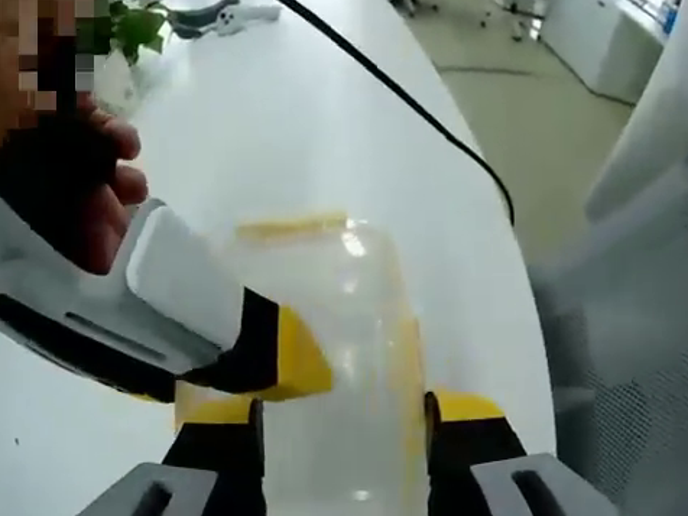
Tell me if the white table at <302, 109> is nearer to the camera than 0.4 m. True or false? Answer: True.
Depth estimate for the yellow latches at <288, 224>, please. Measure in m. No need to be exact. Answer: 0.25 m, roughly.
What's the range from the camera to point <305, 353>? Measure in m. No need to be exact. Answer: Depth: 0.10 m.
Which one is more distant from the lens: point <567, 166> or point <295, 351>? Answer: Point <567, 166>, I'd say.
